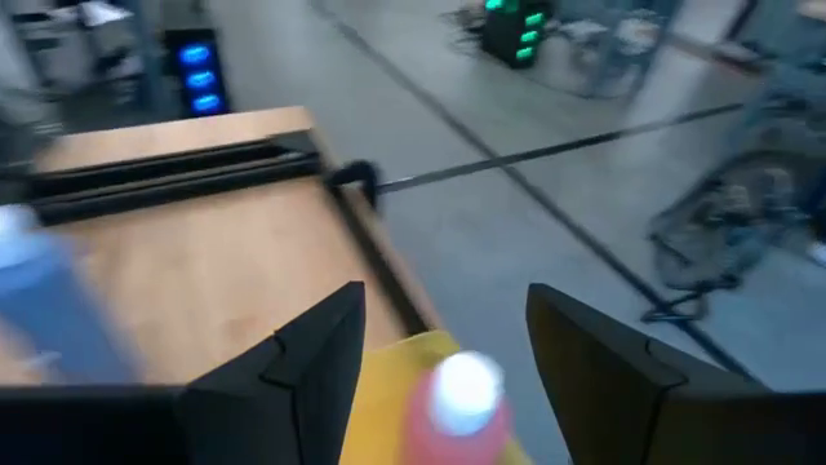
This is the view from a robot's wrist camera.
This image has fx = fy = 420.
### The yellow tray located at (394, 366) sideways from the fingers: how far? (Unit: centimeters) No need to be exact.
left 2 cm

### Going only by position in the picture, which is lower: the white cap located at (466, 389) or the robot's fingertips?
the white cap located at (466, 389)

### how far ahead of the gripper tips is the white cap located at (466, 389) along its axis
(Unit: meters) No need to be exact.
0.04 m

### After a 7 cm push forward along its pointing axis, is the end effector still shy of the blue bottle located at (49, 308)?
yes

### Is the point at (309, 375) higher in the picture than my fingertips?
no

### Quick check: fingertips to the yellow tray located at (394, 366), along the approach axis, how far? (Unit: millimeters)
154 mm

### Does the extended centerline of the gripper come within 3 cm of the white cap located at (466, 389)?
no

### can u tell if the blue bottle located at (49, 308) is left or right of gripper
left

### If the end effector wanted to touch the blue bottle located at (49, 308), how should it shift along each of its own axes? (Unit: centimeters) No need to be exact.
left 22 cm, then down 7 cm, then forward 11 cm

